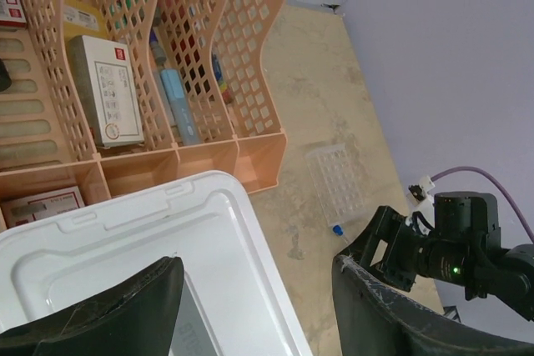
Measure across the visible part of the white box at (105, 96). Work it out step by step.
Actual size ~ 11.2 cm
Endpoints: (96, 38), (114, 145)
Size in pixels = sqrt((114 - 96)**2 + (145 - 38)**2) = 109 px
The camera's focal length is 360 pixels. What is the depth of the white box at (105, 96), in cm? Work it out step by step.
Distance = focal length * actual size / size in pixels = 360 * 11.2 / 109 = 37.0 cm
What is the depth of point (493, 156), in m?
0.661
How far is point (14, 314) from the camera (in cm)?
21.6
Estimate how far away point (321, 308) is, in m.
0.567
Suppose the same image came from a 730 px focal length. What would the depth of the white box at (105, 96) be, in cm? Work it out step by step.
Distance = focal length * actual size / size in pixels = 730 * 11.2 / 109 = 75.0 cm
